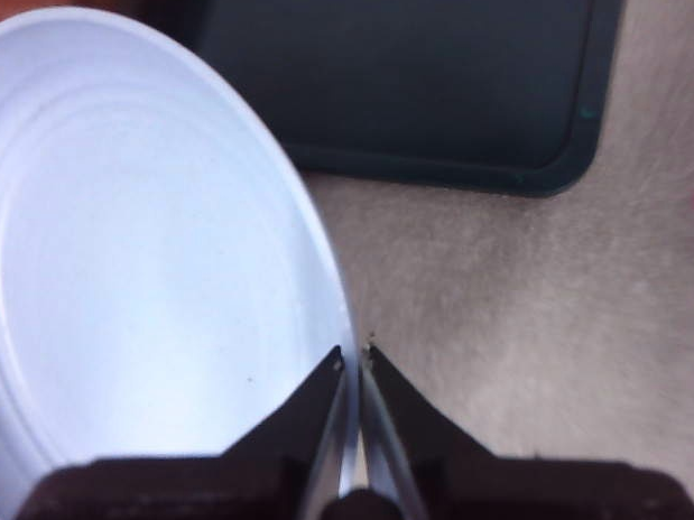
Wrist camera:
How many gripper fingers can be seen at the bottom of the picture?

There are two gripper fingers.

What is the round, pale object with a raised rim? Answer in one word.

Plate

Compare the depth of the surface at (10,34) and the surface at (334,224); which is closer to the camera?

the surface at (10,34)

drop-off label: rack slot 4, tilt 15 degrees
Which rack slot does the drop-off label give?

The label gives rack slot 4.

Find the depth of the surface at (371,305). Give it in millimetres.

~262 millimetres

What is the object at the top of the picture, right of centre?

A dark tray

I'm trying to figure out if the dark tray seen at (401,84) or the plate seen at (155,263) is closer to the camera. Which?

the plate

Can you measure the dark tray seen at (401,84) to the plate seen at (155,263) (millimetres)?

~161 millimetres

